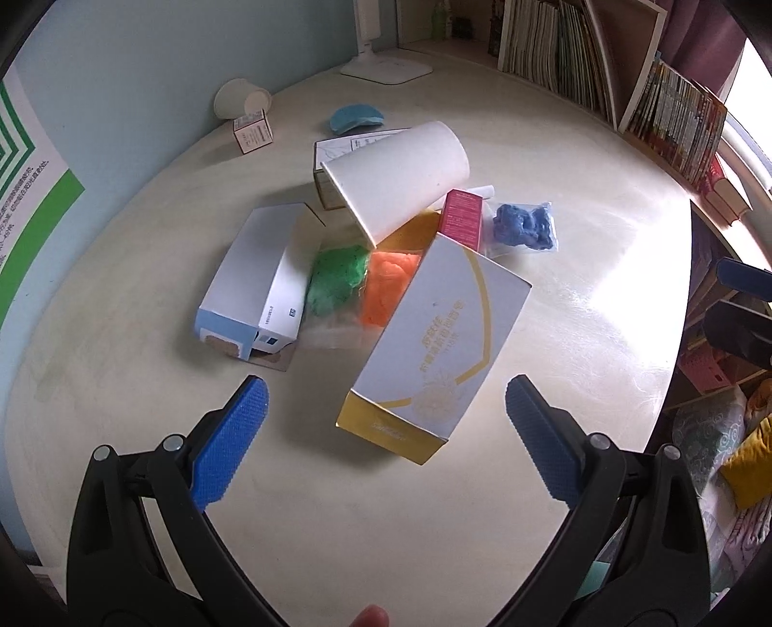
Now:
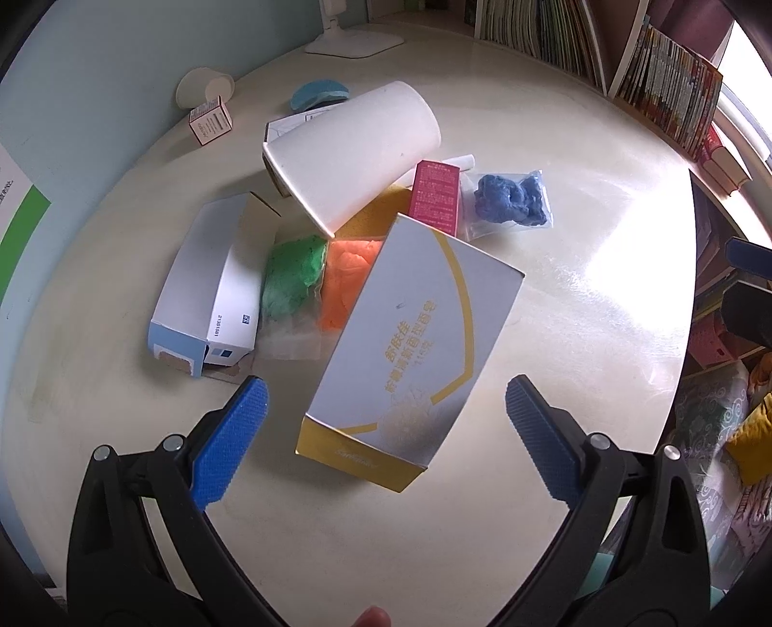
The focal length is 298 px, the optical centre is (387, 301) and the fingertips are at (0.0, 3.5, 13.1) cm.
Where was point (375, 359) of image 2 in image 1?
[414, 345]
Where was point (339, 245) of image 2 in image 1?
[380, 255]
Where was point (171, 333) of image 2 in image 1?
[220, 319]
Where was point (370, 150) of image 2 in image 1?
[413, 179]
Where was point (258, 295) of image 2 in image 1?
[304, 292]
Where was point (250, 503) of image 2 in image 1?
[280, 477]
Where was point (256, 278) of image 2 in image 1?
[303, 278]
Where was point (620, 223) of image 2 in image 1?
[621, 251]
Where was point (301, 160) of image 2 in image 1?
[358, 182]
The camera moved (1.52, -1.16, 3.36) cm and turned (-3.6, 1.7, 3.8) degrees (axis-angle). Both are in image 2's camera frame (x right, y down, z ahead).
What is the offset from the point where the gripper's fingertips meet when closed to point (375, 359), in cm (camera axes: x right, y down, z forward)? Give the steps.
Match in image 1: (414, 345)
Lens distortion: small
Corrected for the turn = (414, 345) rotated by (3.6, -1.7, -3.8) degrees = (407, 324)
Shift in y = 324 - 359 = -35 px
Pixels from centre = 324 - 301 = 23 px
Depth = (focal length · move down - pixels from centre · move ahead) / shift = (298 · (-1.16) - 23 · 3.36) / (-35) = (-345.68 - 77.28) / (-35) = -422.96 / (-35) = 12.1 cm
Right of the camera = (x - centre x) · depth / focal length = (375 - 387) · 12.1 / 298 = -0.5 cm
Down from the camera = (y - centre y) · depth / focal length = (359 - 301) · 12.1 / 298 = 2.4 cm
From the fingertips = (right, down, depth) - fingertips = (-0.5, 2.4, 12.1) - (0.0, 3.5, 13.1) = (-0.5, -1.1, -1.0) cm
If I closed now, would that point be between the fingertips? maybe
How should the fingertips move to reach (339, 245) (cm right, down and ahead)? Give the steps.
Match in image 1: (380, 255)
Lens distortion: small
Corrected for the turn = (380, 255) rotated by (3.6, -1.7, -3.8) degrees = (367, 236)
Shift in x = 367 - 339 = 28 px
Pixels from centre = 367 - 387 = -20 px
Depth = (focal length · move right - pixels from centre · move ahead) / shift = (298 · 1.52 - (-20) · 3.36) / 28 = (452.96 - (-67.2)) / 28 = 520.16 / 28 = 18.6 cm
Right of the camera = (x - centre x) · depth / focal length = (339 - 387) · 18.6 / 298 = -3.0 cm
Down from the camera = (y - centre y) · depth / focal length = (245 - 301) · 18.6 / 298 = -3.5 cm
From the fingertips = (right, down, depth) - fingertips = (-3.0, -3.5, 18.6) - (0.0, 3.5, 13.1) = (-3.0, -7.0, 5.5) cm
If I closed now, would that point be between the fingertips? no
